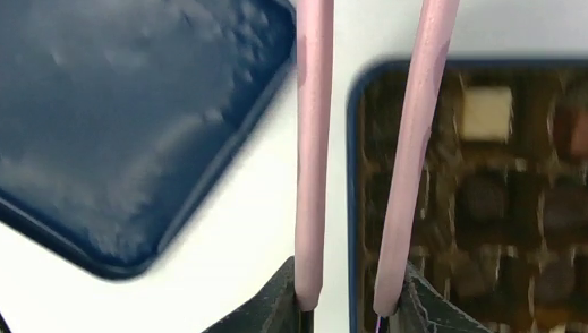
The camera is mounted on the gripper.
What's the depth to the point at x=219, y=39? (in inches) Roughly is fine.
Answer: Somewhere near 10 inches.
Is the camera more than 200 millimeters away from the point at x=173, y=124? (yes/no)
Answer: Yes
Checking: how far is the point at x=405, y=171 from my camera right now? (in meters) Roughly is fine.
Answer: It's roughly 0.10 meters from the lens.
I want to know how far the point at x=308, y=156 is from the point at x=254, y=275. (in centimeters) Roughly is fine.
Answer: My estimate is 20 centimeters.
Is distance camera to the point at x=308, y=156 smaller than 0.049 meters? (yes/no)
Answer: No
